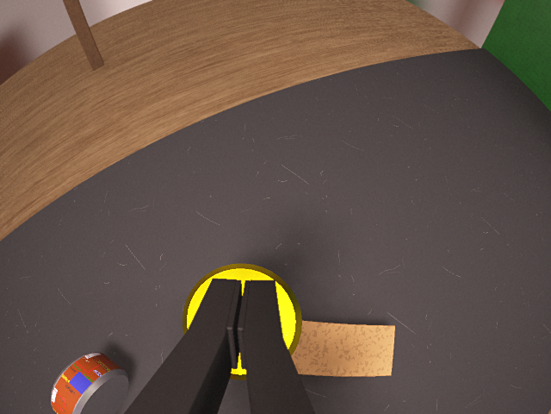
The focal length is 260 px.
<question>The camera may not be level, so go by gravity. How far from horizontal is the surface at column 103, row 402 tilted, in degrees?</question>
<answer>Roughly 90 degrees</answer>
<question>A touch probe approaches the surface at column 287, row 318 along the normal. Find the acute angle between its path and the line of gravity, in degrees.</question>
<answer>Roughly 0 degrees</answer>
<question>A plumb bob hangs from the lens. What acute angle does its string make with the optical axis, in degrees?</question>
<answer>Roughly 27 degrees</answer>
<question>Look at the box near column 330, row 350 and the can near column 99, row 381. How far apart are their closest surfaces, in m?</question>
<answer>Roughly 0.151 m</answer>
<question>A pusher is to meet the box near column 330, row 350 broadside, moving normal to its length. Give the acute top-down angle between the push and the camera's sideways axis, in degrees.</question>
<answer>Roughly 85 degrees</answer>
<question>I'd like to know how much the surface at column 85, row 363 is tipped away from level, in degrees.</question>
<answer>Roughly 58 degrees</answer>
